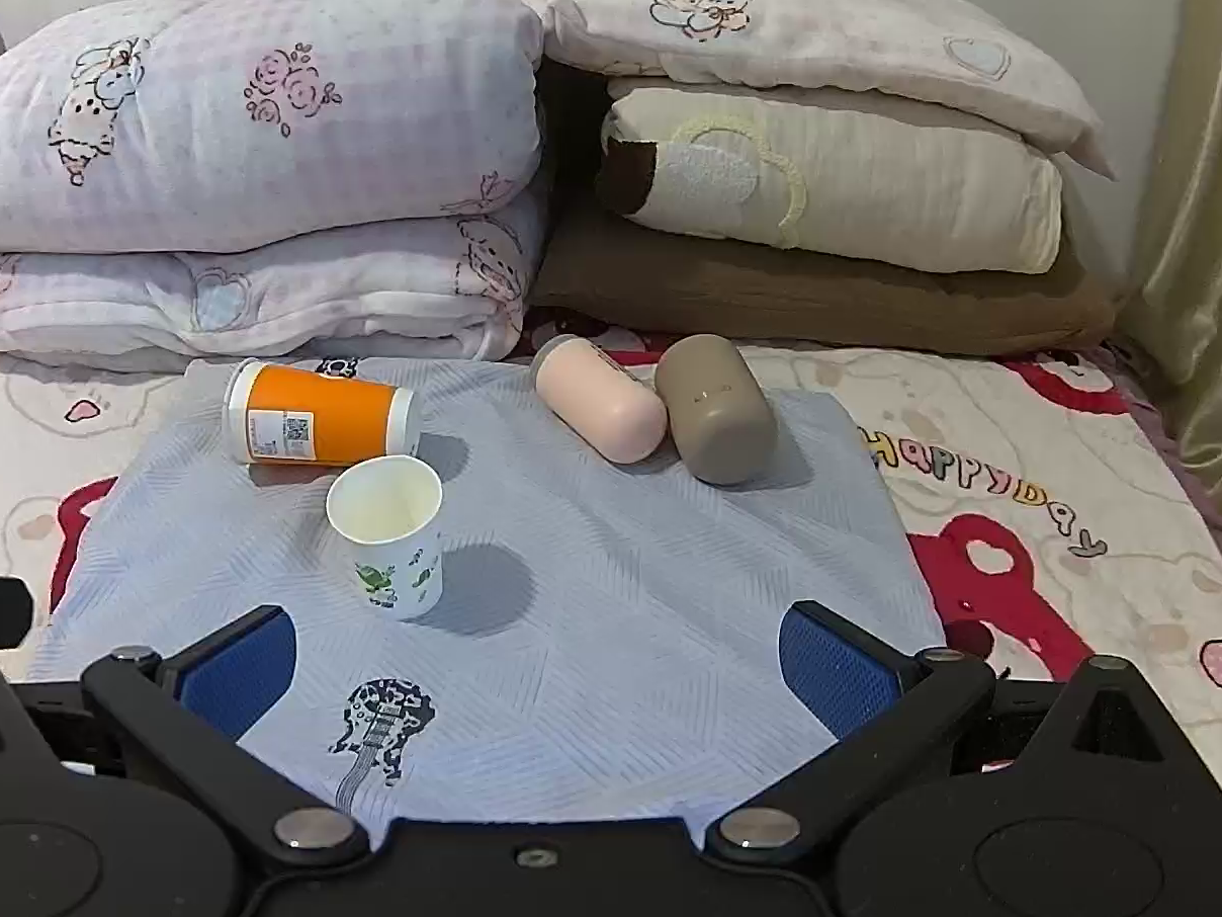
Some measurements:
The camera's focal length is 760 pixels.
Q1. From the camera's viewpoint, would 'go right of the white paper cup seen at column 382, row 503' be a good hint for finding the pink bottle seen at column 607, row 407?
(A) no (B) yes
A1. B

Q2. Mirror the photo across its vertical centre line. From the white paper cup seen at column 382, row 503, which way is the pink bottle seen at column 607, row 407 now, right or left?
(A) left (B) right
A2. A

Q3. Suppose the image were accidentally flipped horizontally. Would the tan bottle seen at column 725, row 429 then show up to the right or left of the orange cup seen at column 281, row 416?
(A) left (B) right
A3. A

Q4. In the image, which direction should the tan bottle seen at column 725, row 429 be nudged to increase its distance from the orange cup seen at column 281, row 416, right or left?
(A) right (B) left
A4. A

